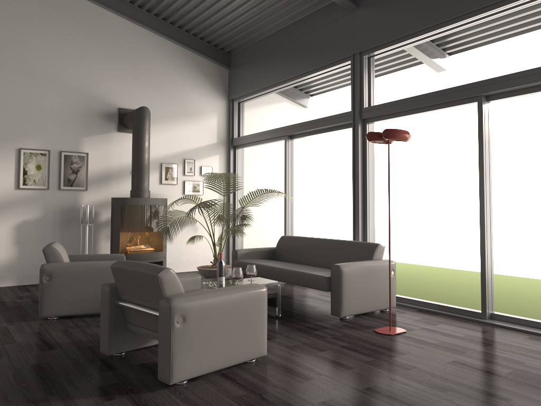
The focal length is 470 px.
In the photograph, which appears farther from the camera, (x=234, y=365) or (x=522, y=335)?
(x=522, y=335)

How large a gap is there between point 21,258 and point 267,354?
4.66 meters

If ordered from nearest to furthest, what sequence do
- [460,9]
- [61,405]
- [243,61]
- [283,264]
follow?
[61,405], [460,9], [283,264], [243,61]

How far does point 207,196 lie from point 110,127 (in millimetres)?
2009

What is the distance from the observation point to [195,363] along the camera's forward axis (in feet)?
9.57

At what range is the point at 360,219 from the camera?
585cm

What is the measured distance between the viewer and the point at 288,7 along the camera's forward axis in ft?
22.1

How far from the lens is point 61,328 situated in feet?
13.9

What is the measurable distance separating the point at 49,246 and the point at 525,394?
424 cm

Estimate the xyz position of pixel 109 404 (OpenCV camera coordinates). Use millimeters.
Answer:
(-898, 1219, 2604)

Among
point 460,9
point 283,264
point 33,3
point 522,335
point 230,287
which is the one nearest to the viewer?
point 230,287

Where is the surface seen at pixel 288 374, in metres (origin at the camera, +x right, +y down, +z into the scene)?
(0.12, 1.25, 3.09)

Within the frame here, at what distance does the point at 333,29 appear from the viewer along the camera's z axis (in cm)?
634

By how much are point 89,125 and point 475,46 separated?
5850mm

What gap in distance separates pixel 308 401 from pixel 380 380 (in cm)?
59

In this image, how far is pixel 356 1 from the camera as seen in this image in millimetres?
6000

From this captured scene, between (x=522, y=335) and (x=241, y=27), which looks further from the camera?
(x=241, y=27)

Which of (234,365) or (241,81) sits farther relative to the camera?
(241,81)

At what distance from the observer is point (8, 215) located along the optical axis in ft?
21.3

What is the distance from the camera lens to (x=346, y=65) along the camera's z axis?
635 cm

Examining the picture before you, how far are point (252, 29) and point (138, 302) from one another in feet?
18.0

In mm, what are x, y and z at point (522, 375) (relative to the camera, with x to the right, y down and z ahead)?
(1654, 1253, 3077)

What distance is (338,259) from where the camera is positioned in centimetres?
545
